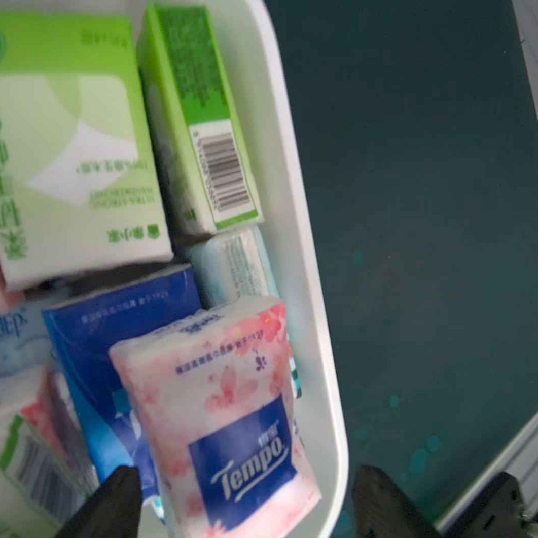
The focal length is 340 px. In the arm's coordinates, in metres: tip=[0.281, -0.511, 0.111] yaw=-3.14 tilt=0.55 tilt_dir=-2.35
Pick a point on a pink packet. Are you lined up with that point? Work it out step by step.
Pink packet: at (229, 399)
Where the gripper would land: (240, 475)
Error right in the image ≈ -0.003 m
Error up in the image ≈ 0.021 m
Image right, in the arm's axes = (cos(yaw), sin(yaw)) = (cos(-3.14), sin(-3.14)) = (-1.000, -0.002)
Image up, in the arm's axes = (-sin(yaw), cos(yaw)) = (0.002, -1.000)
Move = error right * image right + error up * image up = -0.003 * (-1.000, -0.002) + 0.021 * (0.002, -1.000) = (0.003, -0.021) m
Goal = tip + move = (0.281, -0.511) + (0.003, -0.021) = (0.284, -0.532) m
Distance to move = sqrt(0.003^2 + (-0.021)^2) = 0.021 m
Lined up (within 0.02 m)? 0.021 >= 0.02, so no
